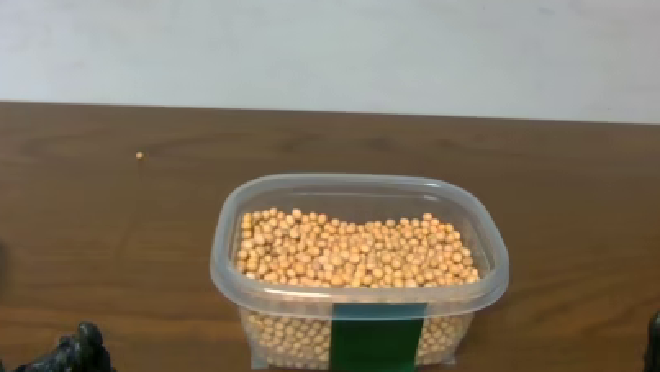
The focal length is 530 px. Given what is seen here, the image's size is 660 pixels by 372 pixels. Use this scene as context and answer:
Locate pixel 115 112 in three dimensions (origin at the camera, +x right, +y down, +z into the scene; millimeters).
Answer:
(-231, -80, 594)

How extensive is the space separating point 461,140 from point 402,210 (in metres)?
0.258

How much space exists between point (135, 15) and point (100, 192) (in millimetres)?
209

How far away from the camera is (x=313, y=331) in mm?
265

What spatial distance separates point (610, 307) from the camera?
0.349 m

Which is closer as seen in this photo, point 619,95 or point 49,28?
point 49,28

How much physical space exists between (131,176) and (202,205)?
83 millimetres

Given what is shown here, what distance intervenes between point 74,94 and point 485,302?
1.690 ft

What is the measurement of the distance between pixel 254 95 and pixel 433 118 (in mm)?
206

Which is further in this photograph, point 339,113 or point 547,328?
point 339,113

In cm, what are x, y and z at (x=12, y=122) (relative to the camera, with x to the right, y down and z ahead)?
(-32.3, -6.5, 56.3)

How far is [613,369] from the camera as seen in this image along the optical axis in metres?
0.303

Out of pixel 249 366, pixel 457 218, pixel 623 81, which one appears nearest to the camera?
pixel 249 366

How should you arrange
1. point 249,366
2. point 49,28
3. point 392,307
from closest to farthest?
point 392,307
point 249,366
point 49,28

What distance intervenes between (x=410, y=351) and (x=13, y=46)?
1.713 ft

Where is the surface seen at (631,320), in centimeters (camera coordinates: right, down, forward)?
(20.1, 8.9, 33.8)

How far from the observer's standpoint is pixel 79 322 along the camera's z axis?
32.7cm

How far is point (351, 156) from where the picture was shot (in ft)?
1.717

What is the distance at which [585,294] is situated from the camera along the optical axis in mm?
360

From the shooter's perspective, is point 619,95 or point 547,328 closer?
point 547,328

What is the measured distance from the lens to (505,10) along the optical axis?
0.568 metres

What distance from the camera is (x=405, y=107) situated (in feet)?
2.035

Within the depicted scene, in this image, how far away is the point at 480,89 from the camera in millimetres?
612
